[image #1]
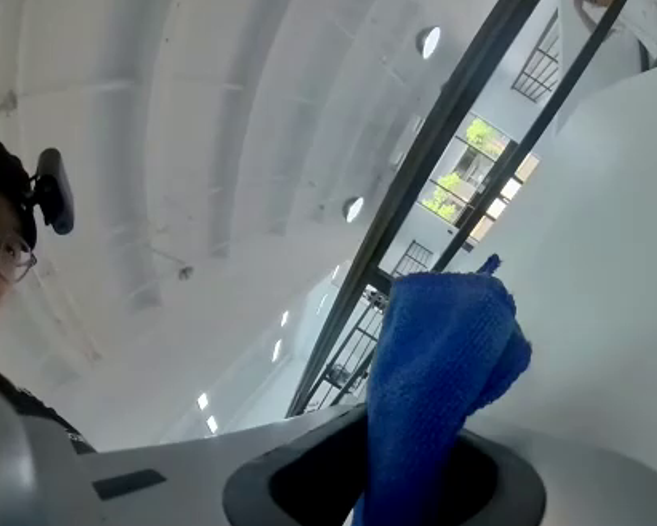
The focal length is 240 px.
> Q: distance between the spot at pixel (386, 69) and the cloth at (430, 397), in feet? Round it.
20
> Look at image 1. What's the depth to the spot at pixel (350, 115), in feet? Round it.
16
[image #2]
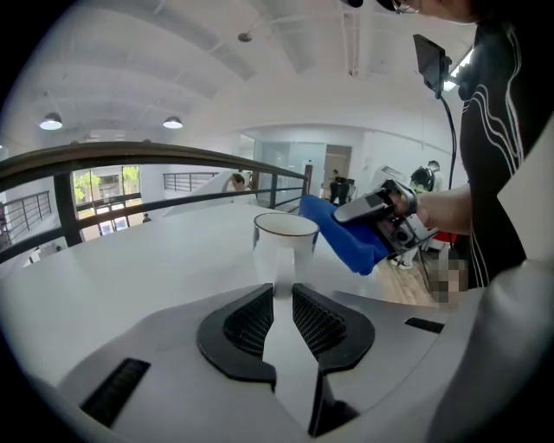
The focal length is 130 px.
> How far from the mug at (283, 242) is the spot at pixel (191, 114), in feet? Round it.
20
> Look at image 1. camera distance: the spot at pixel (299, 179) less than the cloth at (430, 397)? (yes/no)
No
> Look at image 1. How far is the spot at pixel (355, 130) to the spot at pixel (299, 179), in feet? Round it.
6
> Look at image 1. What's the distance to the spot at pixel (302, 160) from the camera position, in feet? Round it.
16
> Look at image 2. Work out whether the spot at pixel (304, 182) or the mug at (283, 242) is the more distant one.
spot at pixel (304, 182)
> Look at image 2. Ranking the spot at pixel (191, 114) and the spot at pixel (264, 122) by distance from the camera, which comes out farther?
spot at pixel (191, 114)
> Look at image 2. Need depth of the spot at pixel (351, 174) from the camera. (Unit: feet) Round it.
13
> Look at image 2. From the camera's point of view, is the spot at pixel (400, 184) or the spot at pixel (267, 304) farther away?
spot at pixel (400, 184)
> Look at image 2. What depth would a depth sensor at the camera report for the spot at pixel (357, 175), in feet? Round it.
12
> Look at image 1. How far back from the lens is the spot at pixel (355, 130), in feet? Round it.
17
